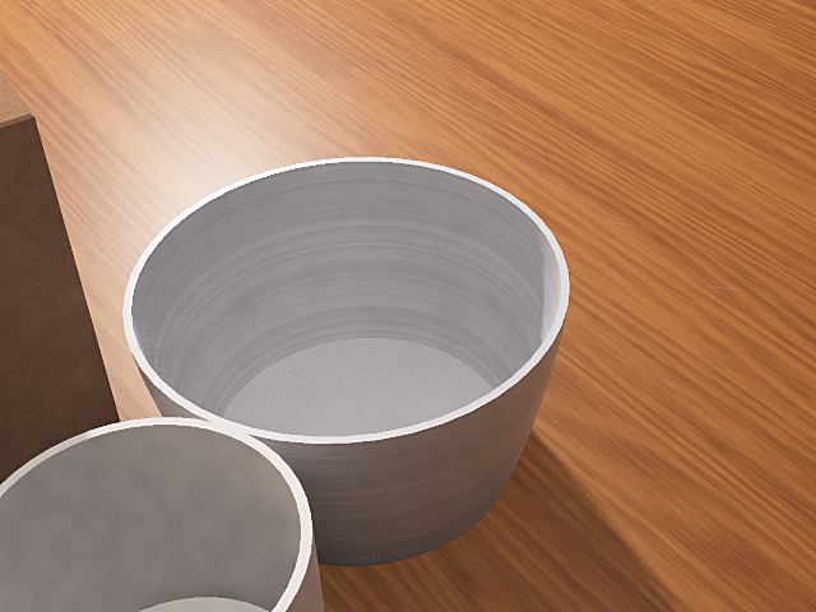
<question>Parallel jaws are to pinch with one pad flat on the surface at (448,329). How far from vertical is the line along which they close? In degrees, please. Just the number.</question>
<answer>75</answer>
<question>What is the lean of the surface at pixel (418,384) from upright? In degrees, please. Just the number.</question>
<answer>90</answer>
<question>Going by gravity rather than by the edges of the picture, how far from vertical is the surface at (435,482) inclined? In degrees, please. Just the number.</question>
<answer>11</answer>
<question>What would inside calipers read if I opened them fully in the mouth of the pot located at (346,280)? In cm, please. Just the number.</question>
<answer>12.1</answer>
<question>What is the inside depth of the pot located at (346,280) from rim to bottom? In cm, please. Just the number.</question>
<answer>6.4</answer>
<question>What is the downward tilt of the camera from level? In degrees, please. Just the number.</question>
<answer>40</answer>
